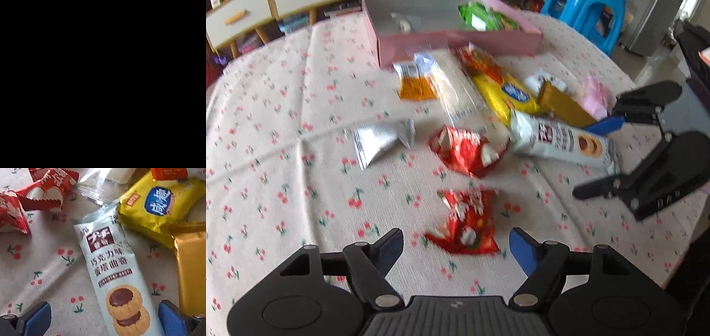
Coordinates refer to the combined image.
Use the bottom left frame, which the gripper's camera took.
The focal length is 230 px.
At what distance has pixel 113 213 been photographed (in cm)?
17.4

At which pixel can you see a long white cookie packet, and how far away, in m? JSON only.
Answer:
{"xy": [118, 280], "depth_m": 0.149}

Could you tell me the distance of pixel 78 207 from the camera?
0.21 m

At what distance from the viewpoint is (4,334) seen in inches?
3.02

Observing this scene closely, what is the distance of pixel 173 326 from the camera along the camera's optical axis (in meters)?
0.11

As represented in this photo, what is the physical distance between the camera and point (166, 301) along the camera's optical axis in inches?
5.64

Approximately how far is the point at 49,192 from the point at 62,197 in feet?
0.05

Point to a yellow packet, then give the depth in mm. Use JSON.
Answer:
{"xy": [163, 210], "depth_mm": 183}

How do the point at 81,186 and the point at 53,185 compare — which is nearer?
the point at 53,185

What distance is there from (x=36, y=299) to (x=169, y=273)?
0.347 feet

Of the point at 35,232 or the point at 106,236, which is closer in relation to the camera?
the point at 106,236

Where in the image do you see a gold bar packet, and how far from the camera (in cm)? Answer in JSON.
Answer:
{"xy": [198, 267], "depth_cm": 16.3}

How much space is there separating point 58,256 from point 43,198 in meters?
0.05

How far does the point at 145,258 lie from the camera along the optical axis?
18.9 cm

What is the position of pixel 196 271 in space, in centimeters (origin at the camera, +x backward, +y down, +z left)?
(-16.2, 1.4, -6.8)

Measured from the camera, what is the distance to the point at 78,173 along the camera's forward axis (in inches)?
8.96

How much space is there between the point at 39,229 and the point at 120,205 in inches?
2.91

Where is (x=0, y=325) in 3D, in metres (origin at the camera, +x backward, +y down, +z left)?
(-0.083, 0.029, 0.040)

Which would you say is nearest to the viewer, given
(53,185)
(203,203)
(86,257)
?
(86,257)

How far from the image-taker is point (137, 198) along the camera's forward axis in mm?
191
